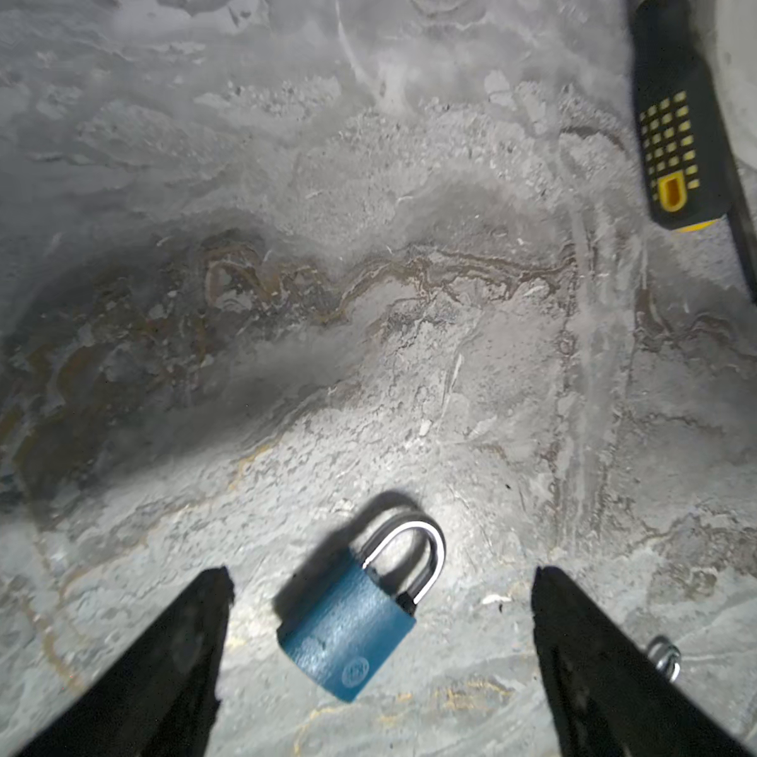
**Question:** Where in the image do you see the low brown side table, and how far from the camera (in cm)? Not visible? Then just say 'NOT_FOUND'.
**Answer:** NOT_FOUND

**Question:** How far am I from the shut padlock, measured at the fingertips (cm)? A rough figure will do. Not visible? Then just say 'NOT_FOUND'.
**Answer:** Distance from the fingertips to the shut padlock: 6 cm.

